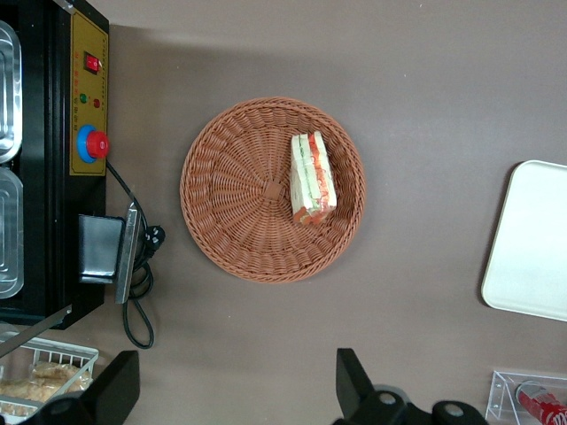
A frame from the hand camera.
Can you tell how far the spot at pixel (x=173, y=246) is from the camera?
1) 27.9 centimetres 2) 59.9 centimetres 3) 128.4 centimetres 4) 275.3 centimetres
2)
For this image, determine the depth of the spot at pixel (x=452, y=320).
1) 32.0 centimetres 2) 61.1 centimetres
2)
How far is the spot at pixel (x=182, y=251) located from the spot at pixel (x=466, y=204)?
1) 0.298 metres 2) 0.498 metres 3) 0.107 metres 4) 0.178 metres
2)
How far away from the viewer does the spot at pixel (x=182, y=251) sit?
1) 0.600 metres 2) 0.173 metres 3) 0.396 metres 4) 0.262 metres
1)
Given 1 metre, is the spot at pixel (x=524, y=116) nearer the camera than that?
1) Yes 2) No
1)
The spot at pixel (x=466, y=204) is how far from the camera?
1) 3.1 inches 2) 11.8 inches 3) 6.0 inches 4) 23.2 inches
4)
